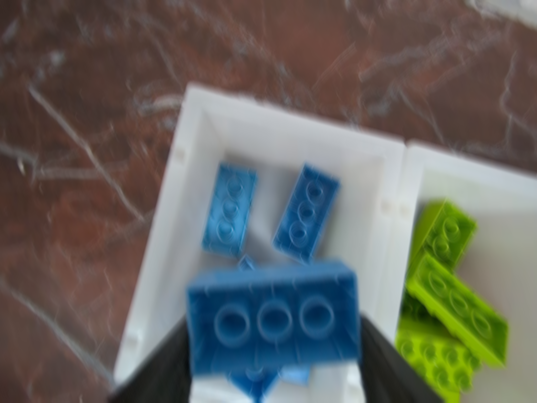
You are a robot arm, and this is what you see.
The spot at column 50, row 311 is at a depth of 18.5 cm.
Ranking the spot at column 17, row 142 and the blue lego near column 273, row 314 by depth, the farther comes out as the spot at column 17, row 142.
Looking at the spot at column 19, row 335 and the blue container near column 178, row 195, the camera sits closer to the blue container near column 178, row 195.
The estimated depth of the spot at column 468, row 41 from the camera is 20.9 cm.
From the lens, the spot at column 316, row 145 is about 12.6 cm away.
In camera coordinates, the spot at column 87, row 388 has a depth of 18.3 cm.
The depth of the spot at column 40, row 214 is 18.9 cm.
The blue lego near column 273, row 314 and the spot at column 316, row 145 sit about 8.4 cm from each other.
